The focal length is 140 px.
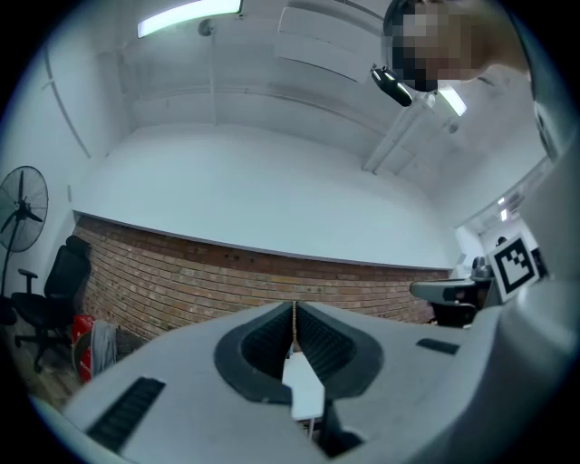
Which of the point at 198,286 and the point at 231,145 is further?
the point at 231,145

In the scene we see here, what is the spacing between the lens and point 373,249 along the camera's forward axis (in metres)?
1.088

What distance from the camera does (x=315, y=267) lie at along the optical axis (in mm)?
1051

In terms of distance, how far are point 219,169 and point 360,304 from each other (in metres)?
1.708

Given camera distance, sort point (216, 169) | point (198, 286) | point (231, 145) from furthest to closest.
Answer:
point (231, 145) > point (216, 169) > point (198, 286)

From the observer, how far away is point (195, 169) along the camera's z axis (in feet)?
3.467

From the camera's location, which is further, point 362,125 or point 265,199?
point 362,125

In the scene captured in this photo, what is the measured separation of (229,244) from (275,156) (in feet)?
3.446

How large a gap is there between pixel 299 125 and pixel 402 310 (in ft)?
8.134

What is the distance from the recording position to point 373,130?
144.7 cm

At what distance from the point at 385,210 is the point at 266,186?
1329mm

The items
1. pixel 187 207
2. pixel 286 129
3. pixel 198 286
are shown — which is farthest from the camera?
pixel 286 129

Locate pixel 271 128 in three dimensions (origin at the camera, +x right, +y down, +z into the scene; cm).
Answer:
(-27.2, -142.7, 157.9)

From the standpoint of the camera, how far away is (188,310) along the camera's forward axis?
0.704 m

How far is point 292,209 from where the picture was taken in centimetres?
107.6

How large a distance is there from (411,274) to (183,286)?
86.83 inches

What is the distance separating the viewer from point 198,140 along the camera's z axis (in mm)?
1257

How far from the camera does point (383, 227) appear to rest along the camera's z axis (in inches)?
48.96

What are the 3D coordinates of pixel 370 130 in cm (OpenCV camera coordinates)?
(108.3, -140.4, 146.0)

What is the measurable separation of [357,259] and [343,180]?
35.34 inches

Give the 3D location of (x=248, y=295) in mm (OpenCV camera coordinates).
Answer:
(-289, 429, 853)

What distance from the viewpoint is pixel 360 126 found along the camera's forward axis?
1.437 metres
